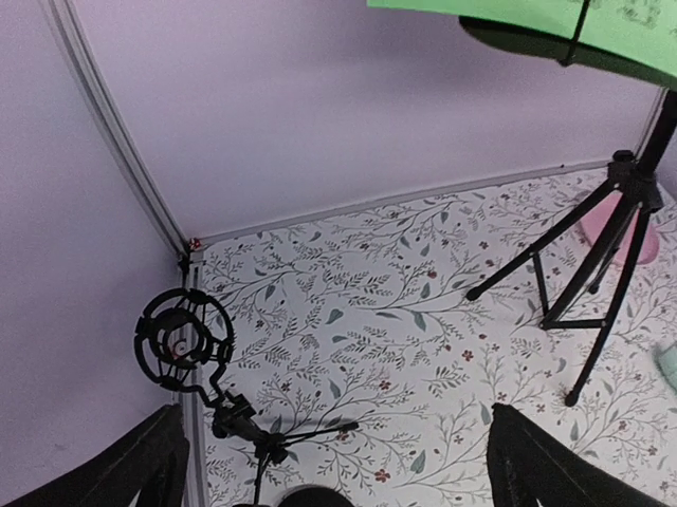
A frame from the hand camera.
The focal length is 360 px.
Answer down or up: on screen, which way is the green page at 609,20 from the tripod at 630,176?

up

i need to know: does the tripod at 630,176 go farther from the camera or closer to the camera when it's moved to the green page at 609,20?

closer

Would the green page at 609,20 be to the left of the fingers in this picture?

no

